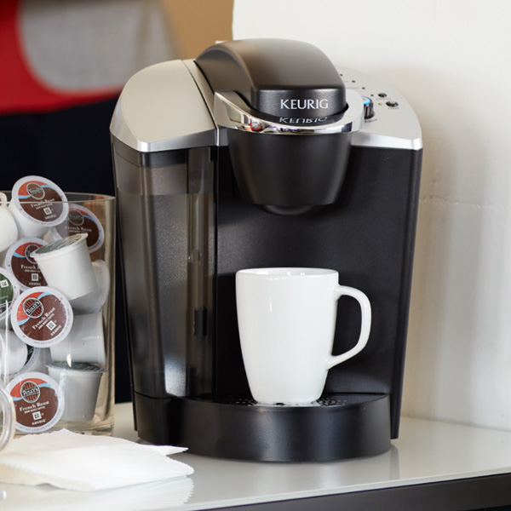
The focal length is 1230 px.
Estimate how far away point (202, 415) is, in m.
0.963
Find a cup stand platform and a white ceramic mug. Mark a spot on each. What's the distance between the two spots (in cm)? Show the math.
Cup stand platform: pixel (273, 427), depth ≈ 94.1 cm
White ceramic mug: pixel (292, 330), depth ≈ 94.2 cm
Difference across the image ≈ 7.5 cm
Depth difference = 94.2 − 94.1 = 0.1 cm
Total distance = √(difference across the image² + depth difference²) = √(7.5² + 0.1²) = 7.5 cm
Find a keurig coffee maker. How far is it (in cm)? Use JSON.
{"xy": [261, 209], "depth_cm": 99.4}
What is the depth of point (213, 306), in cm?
99.3
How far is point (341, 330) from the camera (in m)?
1.010
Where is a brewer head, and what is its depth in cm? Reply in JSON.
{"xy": [283, 121], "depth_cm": 91.8}
